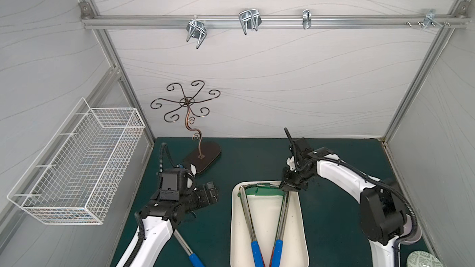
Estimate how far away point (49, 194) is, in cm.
62.0
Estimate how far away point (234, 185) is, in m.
0.970
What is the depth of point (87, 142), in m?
0.760
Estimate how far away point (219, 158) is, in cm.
116.6
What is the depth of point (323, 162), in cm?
69.5
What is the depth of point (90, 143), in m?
0.773
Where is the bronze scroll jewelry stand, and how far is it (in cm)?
(194, 96), 94.8 cm
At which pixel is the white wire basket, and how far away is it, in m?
(77, 177), 0.700 m
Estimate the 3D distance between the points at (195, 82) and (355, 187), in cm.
74.3
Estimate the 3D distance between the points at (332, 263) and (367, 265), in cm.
22.1
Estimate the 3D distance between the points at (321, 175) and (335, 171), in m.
0.065
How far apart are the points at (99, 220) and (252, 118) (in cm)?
75.4
